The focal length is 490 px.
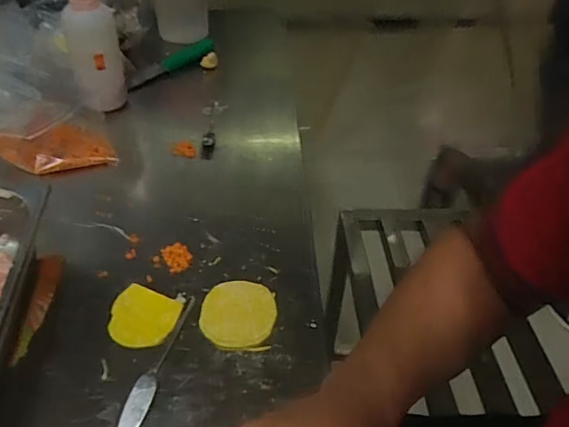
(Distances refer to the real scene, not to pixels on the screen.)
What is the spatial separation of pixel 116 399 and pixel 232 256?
0.18 m

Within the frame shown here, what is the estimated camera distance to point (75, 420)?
0.39 meters

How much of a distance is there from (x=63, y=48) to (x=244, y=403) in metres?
0.59

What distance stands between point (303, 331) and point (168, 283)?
0.473ft

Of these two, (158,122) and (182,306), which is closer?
(182,306)

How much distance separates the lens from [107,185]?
2.701ft

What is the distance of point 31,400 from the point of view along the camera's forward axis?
1.286 ft

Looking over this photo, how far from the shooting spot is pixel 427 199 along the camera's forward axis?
1766mm

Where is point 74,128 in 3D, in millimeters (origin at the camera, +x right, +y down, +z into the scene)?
(-285, -116, 648)

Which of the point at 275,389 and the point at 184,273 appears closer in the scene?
the point at 275,389

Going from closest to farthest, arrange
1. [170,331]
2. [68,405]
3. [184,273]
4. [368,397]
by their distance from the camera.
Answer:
1. [368,397]
2. [68,405]
3. [170,331]
4. [184,273]

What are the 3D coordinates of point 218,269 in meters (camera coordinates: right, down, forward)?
(-0.069, 0.058, 0.508)

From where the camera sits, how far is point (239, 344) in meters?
0.45

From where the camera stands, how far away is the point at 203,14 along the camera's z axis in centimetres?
107.6

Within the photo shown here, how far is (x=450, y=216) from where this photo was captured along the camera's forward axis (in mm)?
958

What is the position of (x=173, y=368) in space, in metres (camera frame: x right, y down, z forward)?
(-0.098, 0.135, 0.424)

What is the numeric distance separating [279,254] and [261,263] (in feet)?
0.08

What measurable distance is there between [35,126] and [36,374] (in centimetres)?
32.7

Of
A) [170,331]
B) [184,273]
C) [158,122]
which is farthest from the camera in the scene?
[158,122]

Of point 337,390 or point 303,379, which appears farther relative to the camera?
point 303,379

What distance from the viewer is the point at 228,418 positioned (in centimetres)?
39.6

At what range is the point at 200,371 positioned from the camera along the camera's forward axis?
0.42 meters

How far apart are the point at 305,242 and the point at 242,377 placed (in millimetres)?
176
